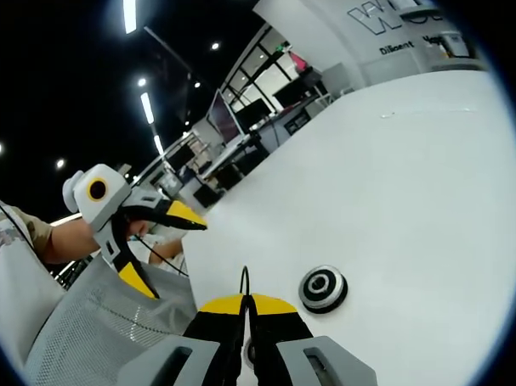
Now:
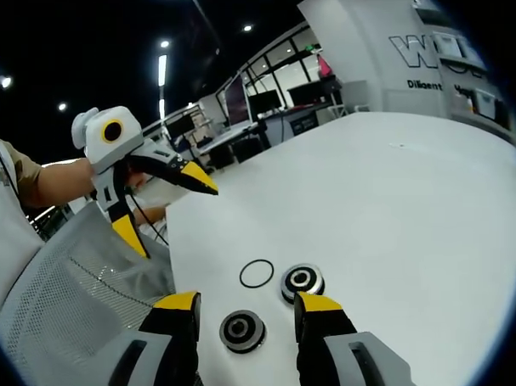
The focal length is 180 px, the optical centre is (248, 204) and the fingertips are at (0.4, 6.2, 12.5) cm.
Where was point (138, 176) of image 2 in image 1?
[138, 224]
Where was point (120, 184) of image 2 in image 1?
[120, 235]
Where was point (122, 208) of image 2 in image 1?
[125, 257]
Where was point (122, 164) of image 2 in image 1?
[119, 216]
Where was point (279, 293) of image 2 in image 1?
[300, 304]
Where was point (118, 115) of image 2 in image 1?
[99, 174]
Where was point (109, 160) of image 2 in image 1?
[103, 217]
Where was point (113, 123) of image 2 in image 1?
[96, 182]
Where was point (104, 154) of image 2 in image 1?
[97, 212]
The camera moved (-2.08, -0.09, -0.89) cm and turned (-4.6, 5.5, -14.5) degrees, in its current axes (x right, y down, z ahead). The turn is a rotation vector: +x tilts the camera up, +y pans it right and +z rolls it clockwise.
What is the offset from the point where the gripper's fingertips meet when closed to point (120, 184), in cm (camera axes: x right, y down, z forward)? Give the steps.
Match in image 1: (120, 235)
Lens distortion: too large to triangulate
Estimated depth ≈ 17.5 cm
Right of the camera ≈ -15.3 cm
Down from the camera ≈ -2.4 cm
From the fingertips = (right, down, depth) - fingertips = (-15.3, -2.4, 17.5) - (0.4, 6.2, 12.5) = (-15.7, -8.6, 5.0) cm
Between the fingers? no
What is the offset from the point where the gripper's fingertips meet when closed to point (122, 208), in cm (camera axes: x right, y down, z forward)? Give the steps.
Match in image 1: (125, 257)
Lens distortion: too large to triangulate
Estimated depth ≈ 14.9 cm
Right of the camera ≈ -12.6 cm
Down from the camera ≈ 0.4 cm
From the fingertips = (right, down, depth) - fingertips = (-12.6, 0.4, 14.9) - (0.4, 6.2, 12.5) = (-13.0, -5.8, 2.4) cm
Between the fingers? no
